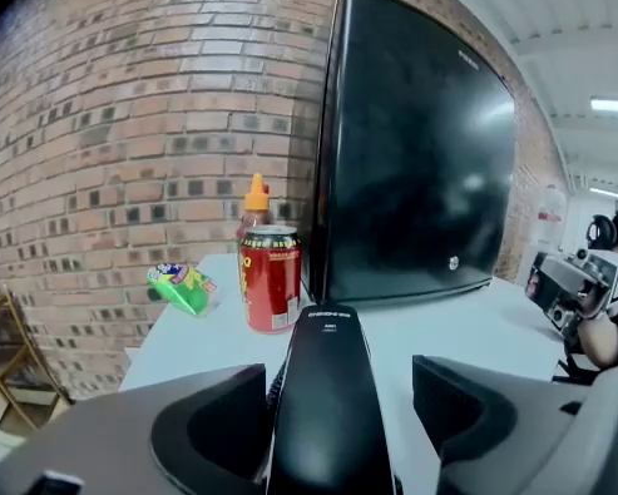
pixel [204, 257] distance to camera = 0.52 metres
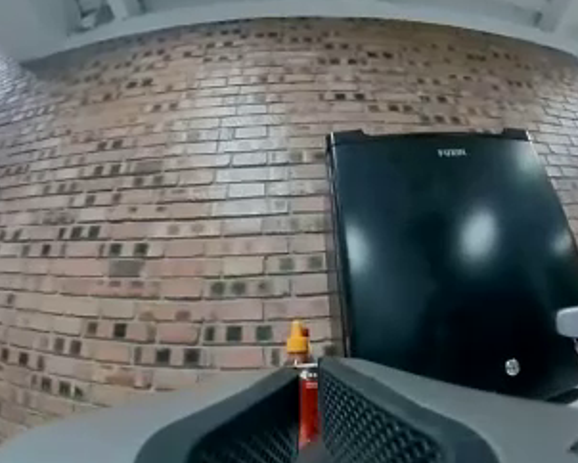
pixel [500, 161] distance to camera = 0.43 metres
